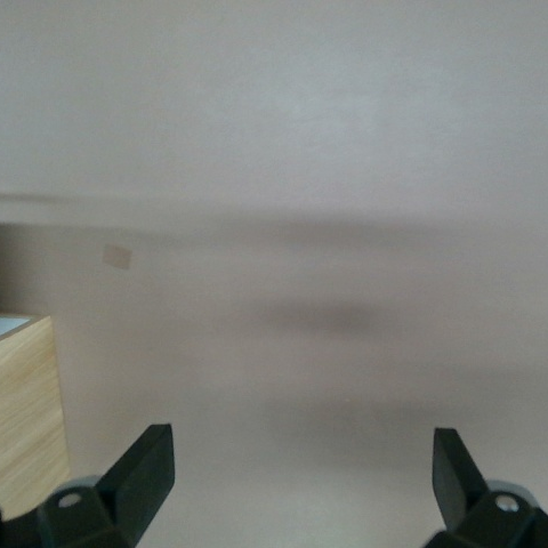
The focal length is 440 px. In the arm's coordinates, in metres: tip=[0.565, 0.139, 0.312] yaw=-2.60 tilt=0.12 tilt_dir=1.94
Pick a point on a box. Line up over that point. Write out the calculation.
Box: pixel (8, 411)
Where the gripper would land: (329, 263)
Offset right in the picture ~ -0.316 m
Offset up in the picture ~ -0.131 m
Picture right, in the arm's axes = (cos(yaw), sin(yaw)) = (cos(-2.60), sin(-2.60)) = (-0.857, -0.516)
Picture up, in the arm's axes = (-sin(yaw), cos(yaw)) = (0.516, -0.857)
Move = offset right * picture right + offset up * picture up = -0.316 * (-0.857, -0.516) + (-0.131) * (0.516, -0.857) = (0.203, 0.275) m
Target = tip + move = (0.565, 0.139) + (0.203, 0.275) = (0.768, 0.414) m
Length of the move = sqrt(0.203**2 + 0.275**2) = 0.342 m
Lined up before moving (within 0.02 m)? 0.342 >= 0.02, so no
